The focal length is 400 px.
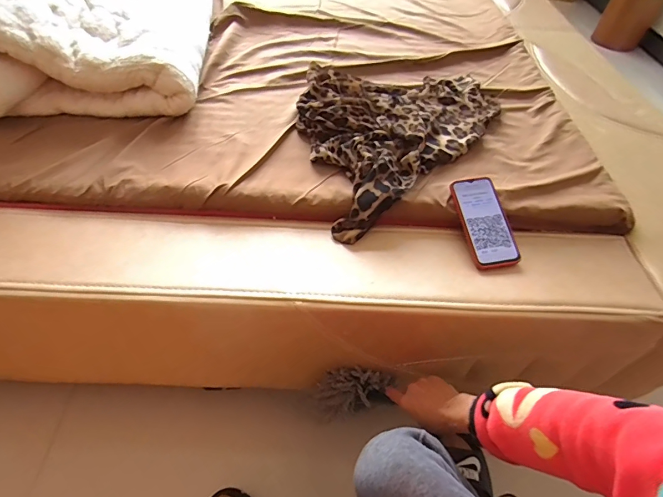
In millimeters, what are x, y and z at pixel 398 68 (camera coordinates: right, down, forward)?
(185, -500, 1118)

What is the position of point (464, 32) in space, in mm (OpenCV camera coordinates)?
(430, -698, 1300)

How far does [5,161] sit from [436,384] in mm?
855

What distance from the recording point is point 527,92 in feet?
3.36

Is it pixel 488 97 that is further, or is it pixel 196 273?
pixel 488 97

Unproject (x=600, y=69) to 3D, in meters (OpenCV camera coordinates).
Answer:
(0.812, -0.541, 1.216)

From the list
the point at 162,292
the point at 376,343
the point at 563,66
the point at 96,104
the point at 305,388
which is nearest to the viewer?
the point at 162,292

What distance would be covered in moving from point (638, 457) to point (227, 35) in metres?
1.26

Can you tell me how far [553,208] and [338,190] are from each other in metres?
0.39

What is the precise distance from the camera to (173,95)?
853mm

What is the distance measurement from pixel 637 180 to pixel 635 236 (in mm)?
175

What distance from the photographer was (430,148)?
815 millimetres

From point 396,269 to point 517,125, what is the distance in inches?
21.59

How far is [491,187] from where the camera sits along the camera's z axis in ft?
2.37

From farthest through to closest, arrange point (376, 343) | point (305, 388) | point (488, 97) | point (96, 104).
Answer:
1. point (488, 97)
2. point (96, 104)
3. point (305, 388)
4. point (376, 343)

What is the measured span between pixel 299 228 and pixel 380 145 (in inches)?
9.80

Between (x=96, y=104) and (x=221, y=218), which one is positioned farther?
(x=96, y=104)

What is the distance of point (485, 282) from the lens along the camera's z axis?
64.5 cm

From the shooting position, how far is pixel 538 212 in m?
0.72

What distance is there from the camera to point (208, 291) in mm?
595

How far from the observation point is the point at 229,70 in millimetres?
1044

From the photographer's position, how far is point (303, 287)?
62.7cm

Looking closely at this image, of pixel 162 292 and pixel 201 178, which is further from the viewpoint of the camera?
pixel 201 178
